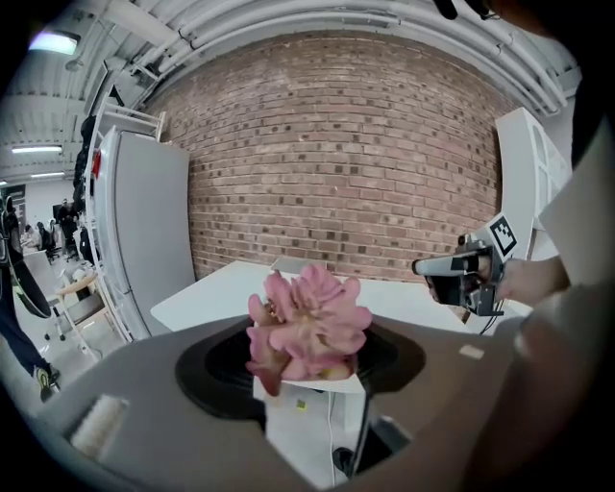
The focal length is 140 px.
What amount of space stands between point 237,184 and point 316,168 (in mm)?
487

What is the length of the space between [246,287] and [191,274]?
68.1 cm

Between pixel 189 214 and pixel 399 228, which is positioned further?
pixel 189 214

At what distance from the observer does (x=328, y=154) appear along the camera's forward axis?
68.8 centimetres

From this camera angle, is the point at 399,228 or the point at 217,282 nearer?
the point at 217,282

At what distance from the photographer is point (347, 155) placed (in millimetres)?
672

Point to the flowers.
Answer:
(308, 327)

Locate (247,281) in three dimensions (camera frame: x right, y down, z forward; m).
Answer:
(-0.295, 0.189, 0.696)

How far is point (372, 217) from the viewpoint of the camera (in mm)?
719

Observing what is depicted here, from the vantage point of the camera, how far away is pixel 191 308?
441 millimetres

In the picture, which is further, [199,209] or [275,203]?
[199,209]

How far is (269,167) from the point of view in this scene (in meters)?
0.758

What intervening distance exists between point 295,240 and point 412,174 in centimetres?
74.6

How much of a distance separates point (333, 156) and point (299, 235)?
0.472 meters

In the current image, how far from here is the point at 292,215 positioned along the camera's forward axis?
795 mm

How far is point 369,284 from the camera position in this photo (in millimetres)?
727

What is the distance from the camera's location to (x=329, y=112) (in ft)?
2.070

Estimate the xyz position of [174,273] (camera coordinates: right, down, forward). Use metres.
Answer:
(-0.899, 0.203, 0.786)
